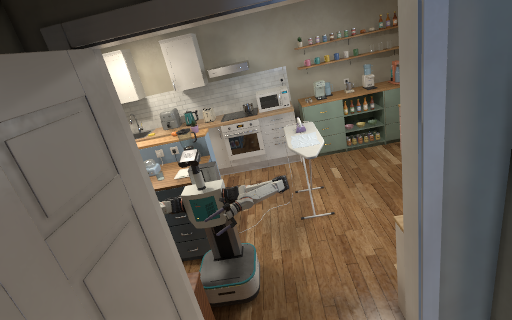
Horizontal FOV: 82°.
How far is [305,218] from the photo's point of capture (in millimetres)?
3322

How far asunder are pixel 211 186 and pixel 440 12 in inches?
69.10

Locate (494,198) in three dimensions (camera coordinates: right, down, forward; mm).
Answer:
(781, 126, 960)

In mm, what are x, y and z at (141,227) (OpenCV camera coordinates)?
(-345, 203, 883)

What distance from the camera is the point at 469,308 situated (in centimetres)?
114.6

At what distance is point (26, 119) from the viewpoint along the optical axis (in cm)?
56.0

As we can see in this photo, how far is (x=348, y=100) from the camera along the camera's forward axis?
4956 millimetres

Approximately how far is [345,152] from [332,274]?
2645mm

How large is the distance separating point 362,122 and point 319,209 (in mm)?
1994

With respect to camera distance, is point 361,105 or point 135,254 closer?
point 135,254

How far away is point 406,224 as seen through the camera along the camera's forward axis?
3.645 ft

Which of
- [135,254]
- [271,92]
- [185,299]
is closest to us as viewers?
[135,254]

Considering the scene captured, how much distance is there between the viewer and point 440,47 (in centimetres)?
77.6

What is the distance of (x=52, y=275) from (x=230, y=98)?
460.9 cm

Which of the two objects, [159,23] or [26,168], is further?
[159,23]

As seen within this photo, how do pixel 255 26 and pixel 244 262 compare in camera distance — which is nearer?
pixel 244 262

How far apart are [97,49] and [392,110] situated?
4.427 m

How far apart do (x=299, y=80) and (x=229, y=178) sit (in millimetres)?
1989

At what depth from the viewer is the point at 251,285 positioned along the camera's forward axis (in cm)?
235.1

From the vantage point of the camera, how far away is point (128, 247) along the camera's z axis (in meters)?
0.799

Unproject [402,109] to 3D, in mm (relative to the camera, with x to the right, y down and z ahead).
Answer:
(478, -165, 957)

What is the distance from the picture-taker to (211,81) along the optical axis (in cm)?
488.6

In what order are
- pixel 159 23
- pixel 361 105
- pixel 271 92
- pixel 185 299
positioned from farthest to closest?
pixel 361 105
pixel 271 92
pixel 185 299
pixel 159 23
